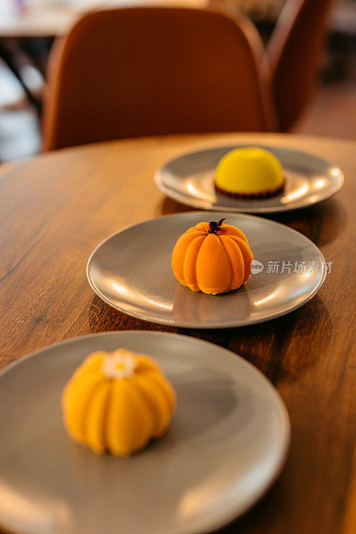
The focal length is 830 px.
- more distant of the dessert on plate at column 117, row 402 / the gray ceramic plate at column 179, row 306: gray ceramic plate
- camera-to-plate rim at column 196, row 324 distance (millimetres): 702
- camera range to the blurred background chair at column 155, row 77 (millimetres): 1398
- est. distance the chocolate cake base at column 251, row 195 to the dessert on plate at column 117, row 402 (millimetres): 445
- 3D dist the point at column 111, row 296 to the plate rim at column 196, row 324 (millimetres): 97
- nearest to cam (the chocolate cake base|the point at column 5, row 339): point at column 5, row 339
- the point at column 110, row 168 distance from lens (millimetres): 1108
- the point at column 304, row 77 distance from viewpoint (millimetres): 1888
